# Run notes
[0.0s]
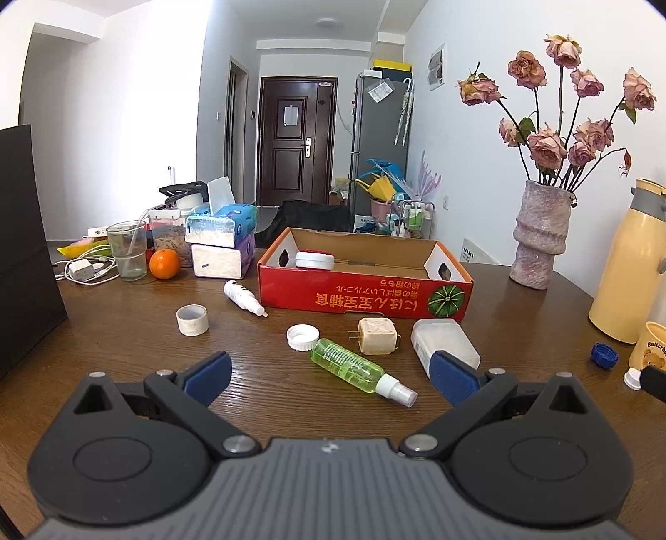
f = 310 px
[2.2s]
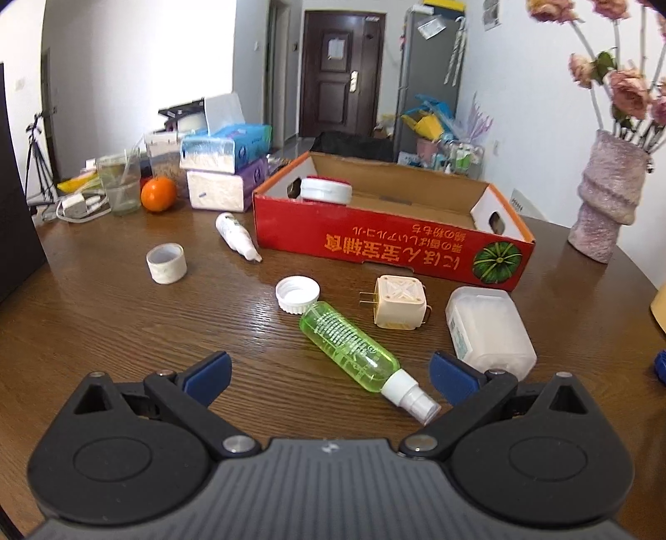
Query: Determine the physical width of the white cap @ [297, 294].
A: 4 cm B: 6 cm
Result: A
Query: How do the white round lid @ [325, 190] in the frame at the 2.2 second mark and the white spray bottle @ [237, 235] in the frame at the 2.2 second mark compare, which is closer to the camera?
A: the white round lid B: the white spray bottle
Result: A
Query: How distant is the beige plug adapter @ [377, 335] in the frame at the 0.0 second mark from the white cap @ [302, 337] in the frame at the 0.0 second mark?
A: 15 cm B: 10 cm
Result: B
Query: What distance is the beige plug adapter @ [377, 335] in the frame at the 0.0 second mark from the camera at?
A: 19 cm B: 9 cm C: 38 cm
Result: C
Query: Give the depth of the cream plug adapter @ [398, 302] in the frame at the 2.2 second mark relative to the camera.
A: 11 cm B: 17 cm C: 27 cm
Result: C
